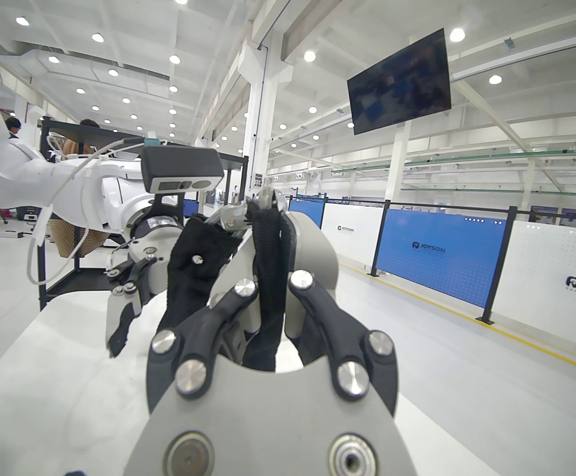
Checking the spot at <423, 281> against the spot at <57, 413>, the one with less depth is the spot at <57, 413>.
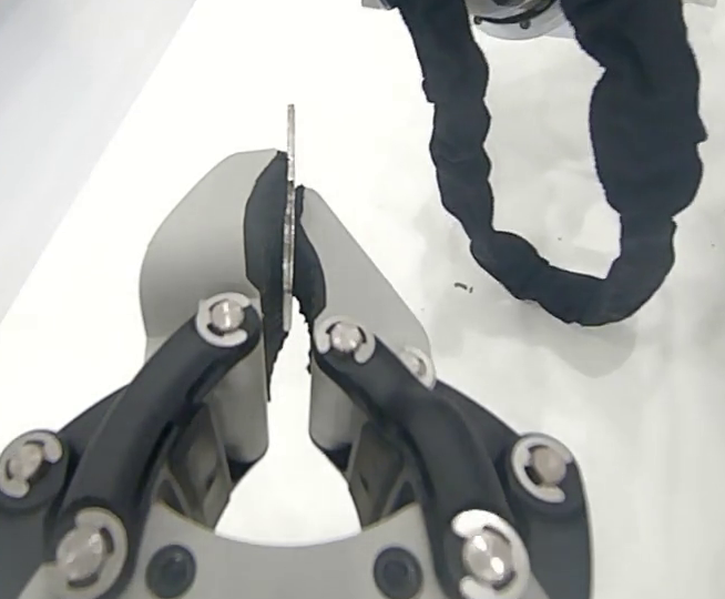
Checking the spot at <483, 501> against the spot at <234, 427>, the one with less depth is the spot at <483, 501>.
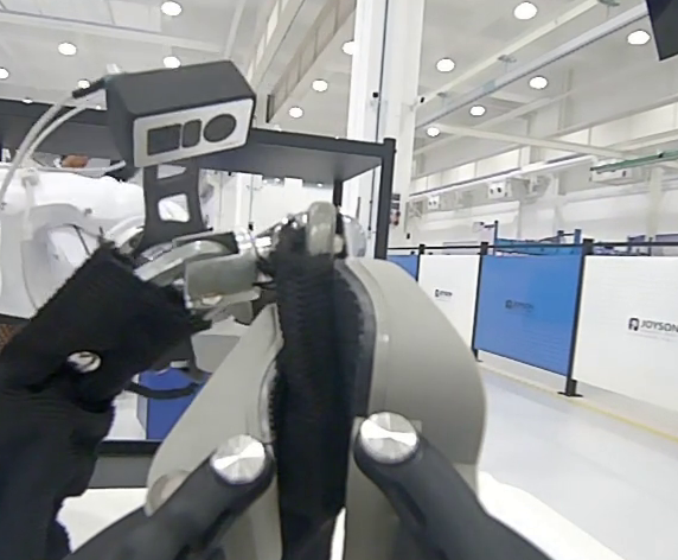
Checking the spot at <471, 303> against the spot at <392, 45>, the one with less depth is the spot at <392, 45>.
